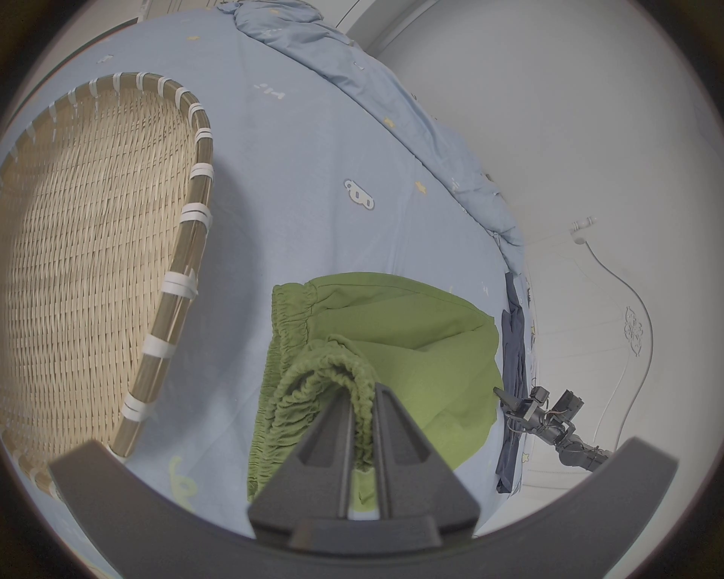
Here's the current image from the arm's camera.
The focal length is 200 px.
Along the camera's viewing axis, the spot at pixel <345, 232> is 21.7 cm out.
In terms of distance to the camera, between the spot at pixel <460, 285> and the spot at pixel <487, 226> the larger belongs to the spot at pixel <487, 226>.
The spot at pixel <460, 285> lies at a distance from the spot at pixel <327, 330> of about 31.4 cm.
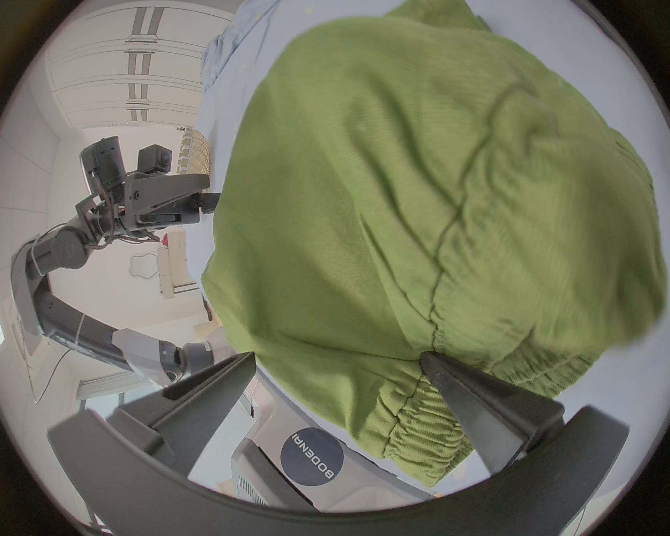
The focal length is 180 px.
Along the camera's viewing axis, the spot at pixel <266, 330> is 13.0 cm out.
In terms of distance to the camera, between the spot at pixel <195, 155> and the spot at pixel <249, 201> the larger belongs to the spot at pixel <195, 155>.
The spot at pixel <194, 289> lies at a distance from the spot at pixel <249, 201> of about 346.3 cm.
